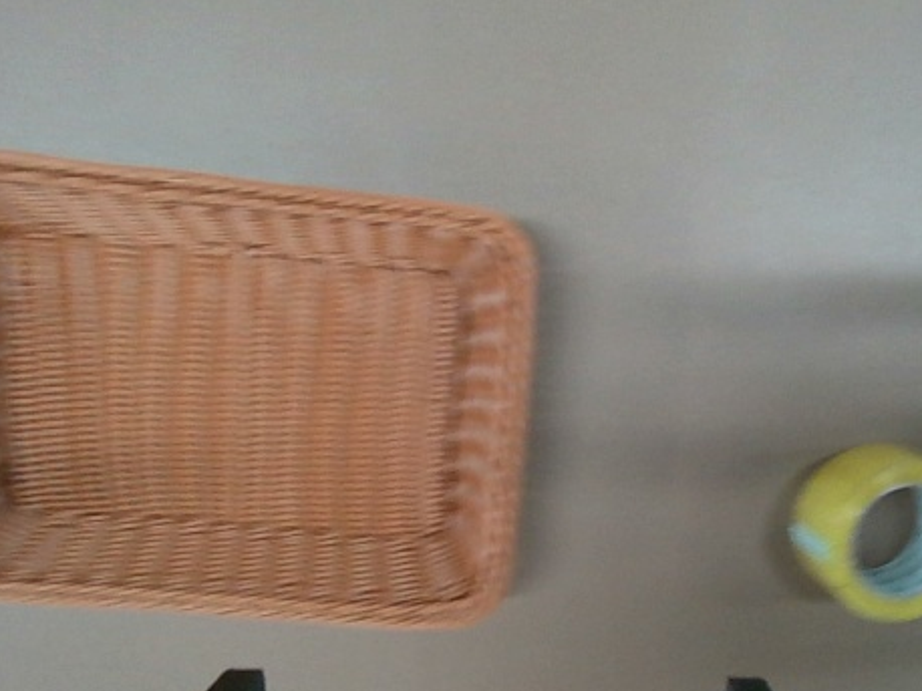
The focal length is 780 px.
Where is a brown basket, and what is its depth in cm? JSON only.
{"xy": [188, 393], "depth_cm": 48.3}
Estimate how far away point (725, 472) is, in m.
0.532
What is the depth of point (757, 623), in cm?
55.7
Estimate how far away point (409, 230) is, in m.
0.429
